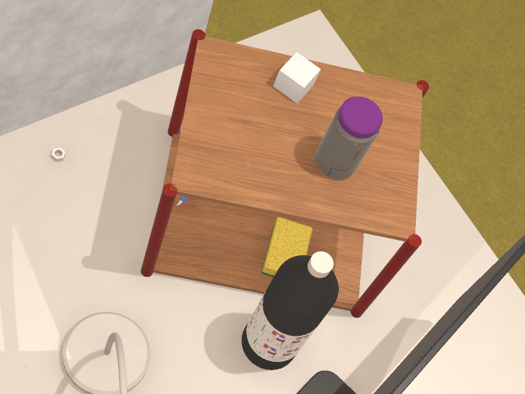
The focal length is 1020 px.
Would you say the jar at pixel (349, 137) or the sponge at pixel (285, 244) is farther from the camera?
The sponge sits farther back.

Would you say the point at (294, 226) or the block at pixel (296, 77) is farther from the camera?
The point at (294, 226) sits farther back.

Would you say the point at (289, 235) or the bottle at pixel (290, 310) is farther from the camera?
The point at (289, 235) sits farther back.

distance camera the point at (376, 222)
About 4.5 ft.

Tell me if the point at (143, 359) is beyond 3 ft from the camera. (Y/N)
Y.

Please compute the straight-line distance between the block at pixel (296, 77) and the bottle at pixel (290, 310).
Around 1.1 ft.

